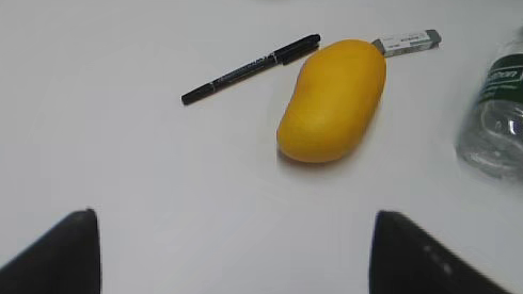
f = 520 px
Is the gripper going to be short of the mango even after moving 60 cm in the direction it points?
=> No
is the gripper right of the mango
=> No
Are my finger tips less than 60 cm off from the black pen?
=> Yes
